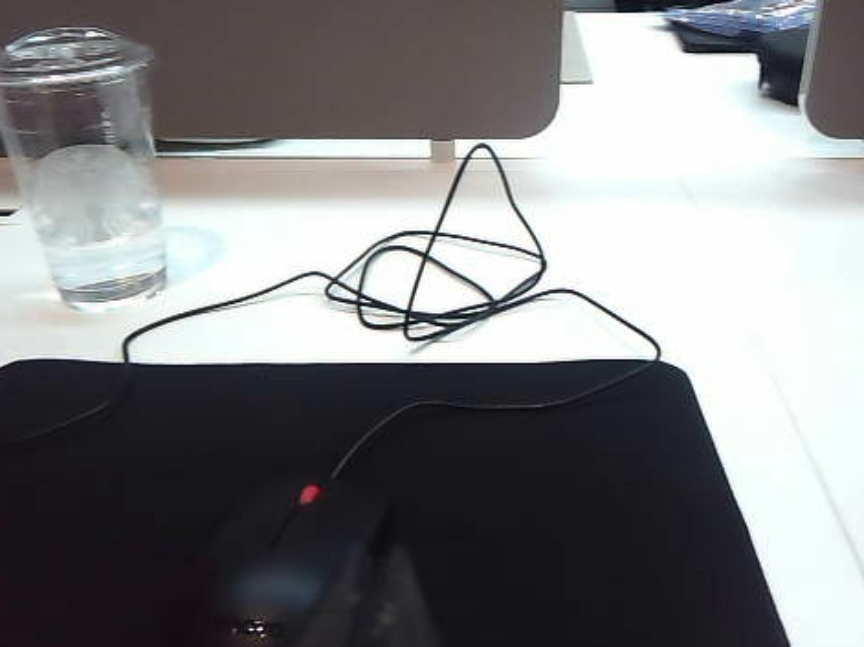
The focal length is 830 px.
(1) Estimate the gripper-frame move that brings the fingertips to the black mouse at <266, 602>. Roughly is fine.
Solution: 0.05 m left; 0.15 m down; 0.11 m forward
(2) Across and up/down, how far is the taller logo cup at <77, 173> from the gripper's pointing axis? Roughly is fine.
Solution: 0.21 m left; 0.12 m down
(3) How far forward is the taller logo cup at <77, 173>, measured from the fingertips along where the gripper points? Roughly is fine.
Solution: 0.35 m
